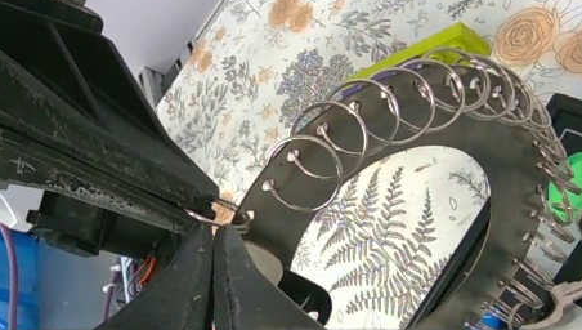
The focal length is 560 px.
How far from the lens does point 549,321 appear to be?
26.9 centimetres

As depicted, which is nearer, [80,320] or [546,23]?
[546,23]

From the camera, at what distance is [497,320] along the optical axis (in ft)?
0.910

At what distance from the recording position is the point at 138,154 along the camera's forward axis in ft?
0.493

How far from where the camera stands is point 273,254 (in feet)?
0.564

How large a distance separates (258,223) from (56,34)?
0.290ft

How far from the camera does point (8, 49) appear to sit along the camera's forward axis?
6.28 inches

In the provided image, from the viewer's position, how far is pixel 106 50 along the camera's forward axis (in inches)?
7.37

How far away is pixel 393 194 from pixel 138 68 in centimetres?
55.2

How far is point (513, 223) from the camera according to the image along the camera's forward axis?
0.221m

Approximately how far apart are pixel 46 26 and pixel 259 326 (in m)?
0.133

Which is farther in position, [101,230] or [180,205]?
[101,230]

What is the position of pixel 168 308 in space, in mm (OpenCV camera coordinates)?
(-19, 22, 85)

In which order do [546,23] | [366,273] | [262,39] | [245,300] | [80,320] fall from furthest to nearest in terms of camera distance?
[80,320] > [262,39] > [366,273] > [546,23] > [245,300]

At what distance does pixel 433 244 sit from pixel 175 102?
437 mm

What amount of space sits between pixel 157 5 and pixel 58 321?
472mm

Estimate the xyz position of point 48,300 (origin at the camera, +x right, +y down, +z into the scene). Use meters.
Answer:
(-0.375, 0.210, 0.815)

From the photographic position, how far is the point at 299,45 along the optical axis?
1.761 ft

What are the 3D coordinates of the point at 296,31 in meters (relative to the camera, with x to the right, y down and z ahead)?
(0.003, -0.129, 0.547)

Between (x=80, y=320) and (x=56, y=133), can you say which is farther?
(x=80, y=320)

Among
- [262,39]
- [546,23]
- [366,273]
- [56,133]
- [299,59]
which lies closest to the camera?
[56,133]

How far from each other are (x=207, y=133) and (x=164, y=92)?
0.665 ft

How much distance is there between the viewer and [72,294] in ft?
2.476
